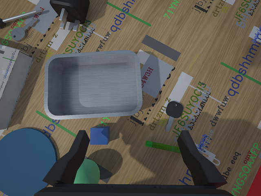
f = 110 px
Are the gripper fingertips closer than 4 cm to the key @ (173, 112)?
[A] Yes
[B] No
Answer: B
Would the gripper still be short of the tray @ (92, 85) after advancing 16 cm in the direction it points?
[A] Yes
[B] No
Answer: B
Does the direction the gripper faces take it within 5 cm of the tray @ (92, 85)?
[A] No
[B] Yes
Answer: A
